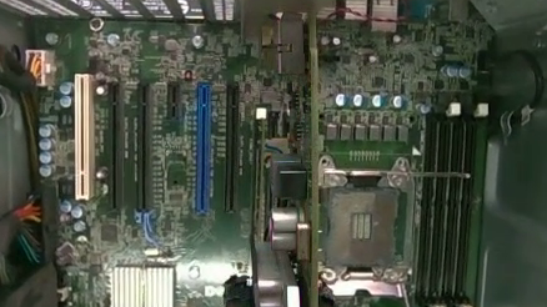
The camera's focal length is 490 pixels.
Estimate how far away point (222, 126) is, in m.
0.347
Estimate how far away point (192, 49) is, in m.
0.343
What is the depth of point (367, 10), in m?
0.318
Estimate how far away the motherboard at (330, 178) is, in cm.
35.3
